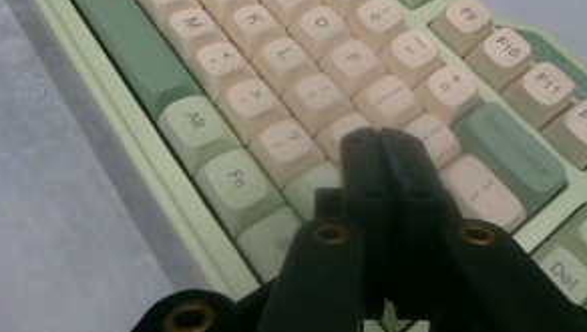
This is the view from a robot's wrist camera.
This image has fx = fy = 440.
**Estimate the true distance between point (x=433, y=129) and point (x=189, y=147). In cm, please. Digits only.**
7.4

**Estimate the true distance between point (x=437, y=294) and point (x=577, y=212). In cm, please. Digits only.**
8.3

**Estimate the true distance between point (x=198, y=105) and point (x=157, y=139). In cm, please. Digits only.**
1.6

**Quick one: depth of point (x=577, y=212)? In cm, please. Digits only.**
12.7

